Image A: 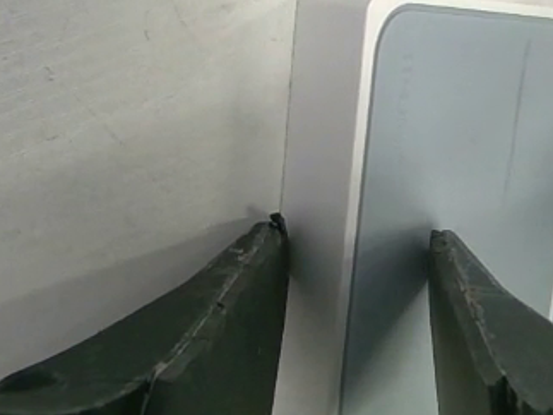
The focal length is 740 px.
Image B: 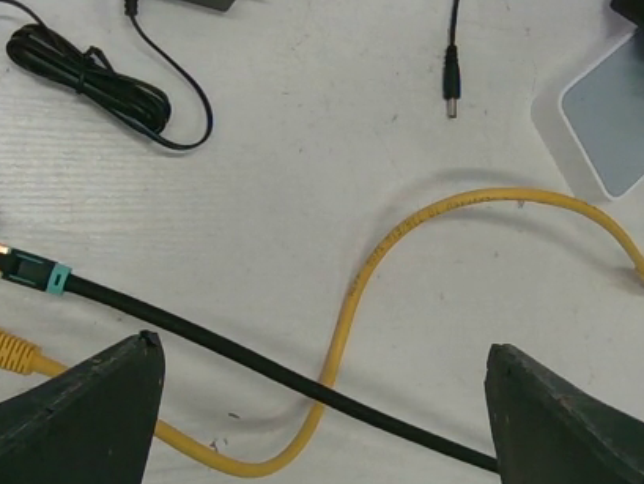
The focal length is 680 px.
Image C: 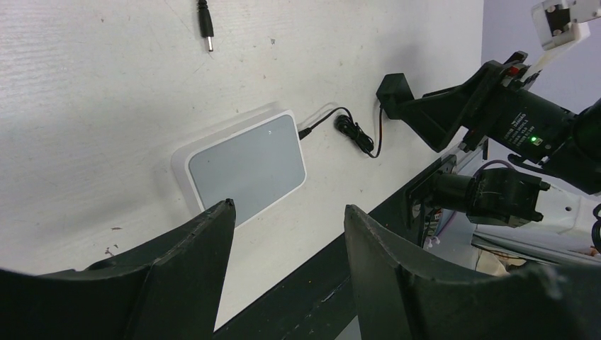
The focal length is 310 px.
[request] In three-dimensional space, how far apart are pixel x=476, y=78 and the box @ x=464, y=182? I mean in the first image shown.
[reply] 2.2 cm.
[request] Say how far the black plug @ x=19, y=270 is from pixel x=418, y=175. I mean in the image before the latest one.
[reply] 18.8 cm.
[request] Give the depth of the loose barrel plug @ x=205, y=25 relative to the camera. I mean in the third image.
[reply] 21.0 cm.
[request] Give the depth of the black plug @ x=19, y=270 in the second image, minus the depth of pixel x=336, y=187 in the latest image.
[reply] -10.3 cm.
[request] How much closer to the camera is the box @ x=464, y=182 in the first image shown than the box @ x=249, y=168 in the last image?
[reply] 8.5 cm.
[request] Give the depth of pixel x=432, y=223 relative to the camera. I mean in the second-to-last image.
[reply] 34.4 cm.
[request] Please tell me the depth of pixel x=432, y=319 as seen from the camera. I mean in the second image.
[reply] 34.2 cm.
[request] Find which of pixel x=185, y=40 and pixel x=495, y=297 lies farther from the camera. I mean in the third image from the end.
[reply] Pixel x=185, y=40.
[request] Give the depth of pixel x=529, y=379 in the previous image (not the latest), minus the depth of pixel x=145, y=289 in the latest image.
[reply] 4.7 cm.
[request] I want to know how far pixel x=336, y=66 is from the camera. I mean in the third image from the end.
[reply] 13.3 cm.
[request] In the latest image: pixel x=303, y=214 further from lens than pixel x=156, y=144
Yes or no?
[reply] Yes.
